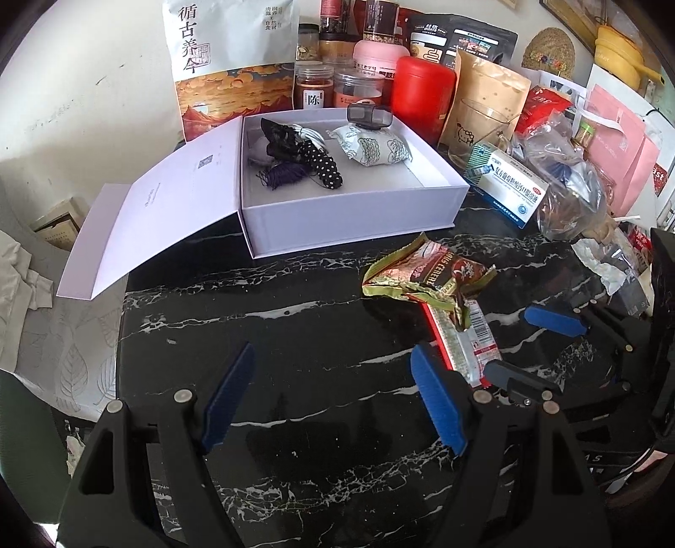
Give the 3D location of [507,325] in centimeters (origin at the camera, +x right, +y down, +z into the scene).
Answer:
(17.1, 5.4, 21.0)

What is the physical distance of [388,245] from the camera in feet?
0.850

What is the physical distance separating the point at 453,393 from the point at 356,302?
0.470ft

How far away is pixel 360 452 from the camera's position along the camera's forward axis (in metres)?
0.146

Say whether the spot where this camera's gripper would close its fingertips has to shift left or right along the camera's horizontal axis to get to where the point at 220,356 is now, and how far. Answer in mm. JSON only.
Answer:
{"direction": "left", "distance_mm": 87}

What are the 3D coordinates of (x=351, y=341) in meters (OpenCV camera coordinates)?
(0.014, 0.055, 0.196)

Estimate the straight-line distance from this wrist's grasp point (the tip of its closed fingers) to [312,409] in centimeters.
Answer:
7.2

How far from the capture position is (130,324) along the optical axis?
0.183m

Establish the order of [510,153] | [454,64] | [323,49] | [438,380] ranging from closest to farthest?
1. [438,380]
2. [510,153]
3. [454,64]
4. [323,49]

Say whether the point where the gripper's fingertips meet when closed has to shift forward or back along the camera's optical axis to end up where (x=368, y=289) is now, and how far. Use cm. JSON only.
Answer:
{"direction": "forward", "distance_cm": 7.8}

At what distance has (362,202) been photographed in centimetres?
21.7

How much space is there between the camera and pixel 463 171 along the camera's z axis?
0.369 metres

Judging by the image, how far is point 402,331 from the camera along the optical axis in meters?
0.204

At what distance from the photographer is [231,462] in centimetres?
13.3

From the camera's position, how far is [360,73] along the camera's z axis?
13.31 inches

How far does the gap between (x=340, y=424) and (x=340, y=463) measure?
3.0cm

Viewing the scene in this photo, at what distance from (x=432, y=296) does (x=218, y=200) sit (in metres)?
0.186

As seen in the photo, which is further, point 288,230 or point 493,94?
point 493,94

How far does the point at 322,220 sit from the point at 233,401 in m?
0.171

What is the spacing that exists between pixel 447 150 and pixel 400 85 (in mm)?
152

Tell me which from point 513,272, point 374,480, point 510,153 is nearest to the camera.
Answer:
point 374,480

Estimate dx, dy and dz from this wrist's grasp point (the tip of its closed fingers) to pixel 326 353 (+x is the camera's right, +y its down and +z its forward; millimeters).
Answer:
(-5, 27, 59)

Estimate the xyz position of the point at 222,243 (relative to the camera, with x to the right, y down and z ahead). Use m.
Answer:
(-0.112, -0.028, 0.246)

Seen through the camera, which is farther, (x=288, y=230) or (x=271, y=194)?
(x=271, y=194)

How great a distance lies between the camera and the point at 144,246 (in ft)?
0.666

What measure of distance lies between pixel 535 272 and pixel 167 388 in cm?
40.7
